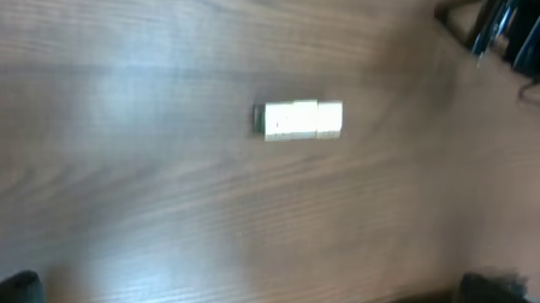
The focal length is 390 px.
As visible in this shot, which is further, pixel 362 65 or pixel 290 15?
pixel 362 65

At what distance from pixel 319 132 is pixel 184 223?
0.595ft

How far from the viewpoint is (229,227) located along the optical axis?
0.42 m

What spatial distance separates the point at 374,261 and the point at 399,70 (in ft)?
0.80

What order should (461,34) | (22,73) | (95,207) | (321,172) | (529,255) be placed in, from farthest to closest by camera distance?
(529,255) > (321,172) > (461,34) > (95,207) > (22,73)

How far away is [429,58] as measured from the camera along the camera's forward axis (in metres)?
0.51

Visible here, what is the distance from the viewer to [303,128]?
0.41m

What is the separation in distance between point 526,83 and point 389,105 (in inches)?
10.06

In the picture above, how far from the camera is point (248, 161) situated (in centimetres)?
41.8

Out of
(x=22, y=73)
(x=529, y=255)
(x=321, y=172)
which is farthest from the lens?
(x=529, y=255)

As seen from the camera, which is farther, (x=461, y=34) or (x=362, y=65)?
(x=362, y=65)

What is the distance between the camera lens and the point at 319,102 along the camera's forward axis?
0.45 meters

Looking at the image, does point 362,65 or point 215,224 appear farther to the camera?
point 362,65

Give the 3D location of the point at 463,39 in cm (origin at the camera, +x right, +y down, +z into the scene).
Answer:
(18.1, -10.6, 37.9)

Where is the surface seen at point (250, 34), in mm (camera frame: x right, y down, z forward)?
(-20, -120, 402)

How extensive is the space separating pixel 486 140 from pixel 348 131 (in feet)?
0.79

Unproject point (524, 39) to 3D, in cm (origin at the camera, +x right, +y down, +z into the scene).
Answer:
(21.9, -9.7, 35.0)

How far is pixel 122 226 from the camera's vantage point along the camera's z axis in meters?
0.37

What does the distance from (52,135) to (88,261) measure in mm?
123

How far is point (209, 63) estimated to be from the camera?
1.267 ft

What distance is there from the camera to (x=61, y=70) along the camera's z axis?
0.33 metres

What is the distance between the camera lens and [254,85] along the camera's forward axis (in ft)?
1.35

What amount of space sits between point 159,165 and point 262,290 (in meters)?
0.19
